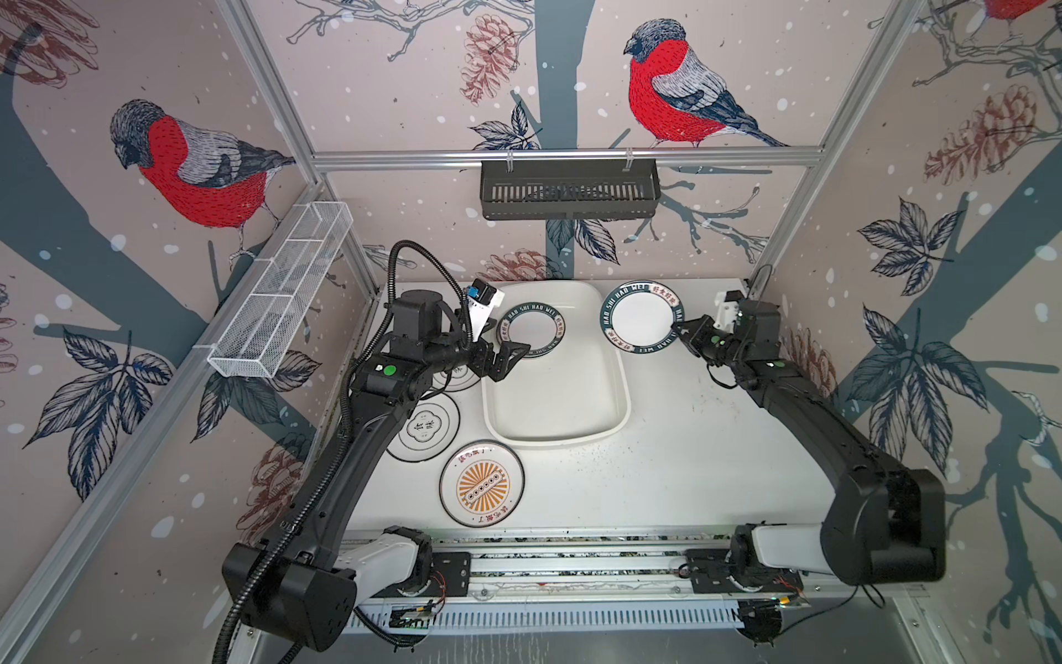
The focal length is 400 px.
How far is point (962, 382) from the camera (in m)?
0.632
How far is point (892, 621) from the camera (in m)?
0.715
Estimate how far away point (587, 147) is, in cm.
95.6
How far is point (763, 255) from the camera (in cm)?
119.5
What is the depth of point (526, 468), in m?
0.870
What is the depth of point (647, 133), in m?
0.939
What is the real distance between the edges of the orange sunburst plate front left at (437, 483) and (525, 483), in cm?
18.5
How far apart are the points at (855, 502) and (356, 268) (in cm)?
122.3
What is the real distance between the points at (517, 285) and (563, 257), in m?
0.186
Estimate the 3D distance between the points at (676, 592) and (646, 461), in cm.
24.4
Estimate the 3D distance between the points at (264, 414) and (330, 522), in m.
0.534
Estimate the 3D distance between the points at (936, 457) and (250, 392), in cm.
124.3
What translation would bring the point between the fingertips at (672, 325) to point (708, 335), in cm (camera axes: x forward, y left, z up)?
-10.5, -3.3, -1.7
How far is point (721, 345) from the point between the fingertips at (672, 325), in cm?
14.4
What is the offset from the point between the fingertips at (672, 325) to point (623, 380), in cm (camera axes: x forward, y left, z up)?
5.6, 9.4, -12.7
